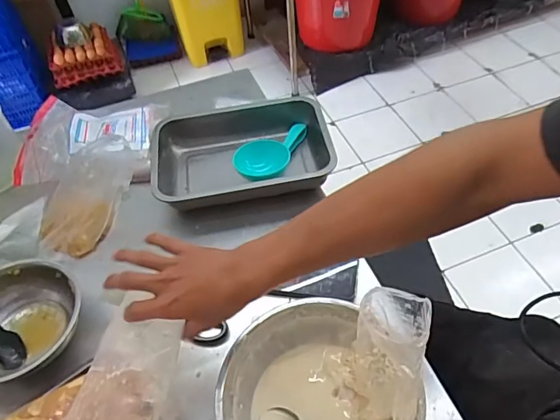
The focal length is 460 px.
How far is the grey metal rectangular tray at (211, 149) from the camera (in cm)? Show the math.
Edge pixels: (150, 168), (330, 137)
Physical span ≈ 33.6 cm
Span in the image = √((330 − 150)² + (168 − 137)²) = 183 px
Distance from the camera = focal length × physical span / span in the image = 460 × 33.6 / 183 = 84.5 cm
